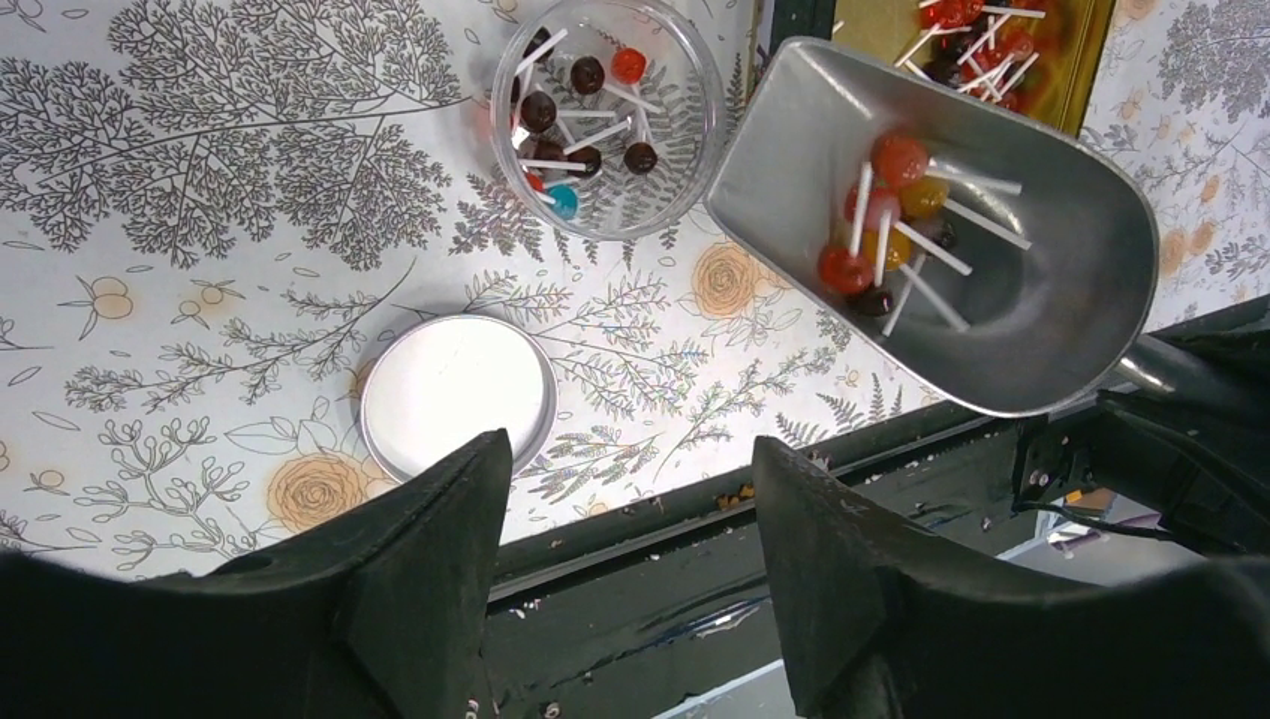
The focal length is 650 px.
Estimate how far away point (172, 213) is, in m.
0.23
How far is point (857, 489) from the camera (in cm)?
42.7
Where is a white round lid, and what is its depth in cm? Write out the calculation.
Position in the image: (460, 382)
Edges: (363, 404), (553, 386)
Size in pixels = √((553 - 363)² + (404 - 386)²) = 191 px
Real size ≈ 8.4 cm
Depth = focal length · real size / size in pixels = 650 · 8.4 / 191 = 28.6 cm
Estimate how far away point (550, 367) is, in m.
0.30
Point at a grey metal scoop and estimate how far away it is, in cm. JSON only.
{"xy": [1052, 300], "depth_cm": 21.5}
